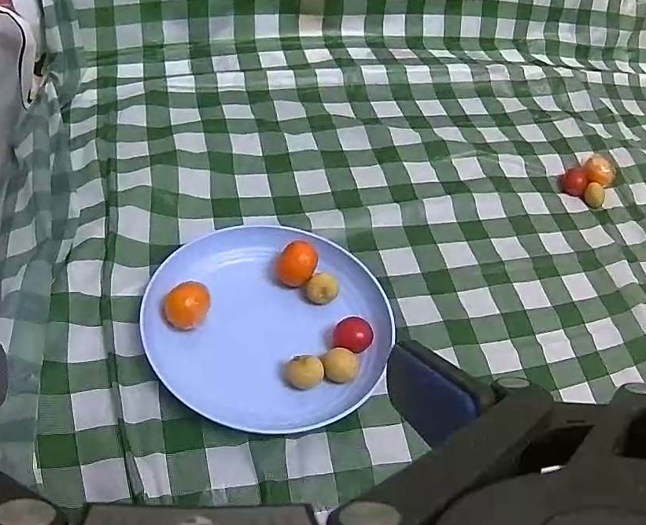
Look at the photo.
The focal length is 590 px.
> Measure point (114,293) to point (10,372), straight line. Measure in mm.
116 mm
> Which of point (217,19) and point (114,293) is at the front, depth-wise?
point (114,293)
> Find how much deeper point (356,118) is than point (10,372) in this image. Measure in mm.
297 mm
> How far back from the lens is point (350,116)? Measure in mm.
663 mm
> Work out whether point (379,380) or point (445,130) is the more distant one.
point (445,130)
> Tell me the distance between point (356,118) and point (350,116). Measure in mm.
8 mm
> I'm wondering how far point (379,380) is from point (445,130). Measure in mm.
346 mm
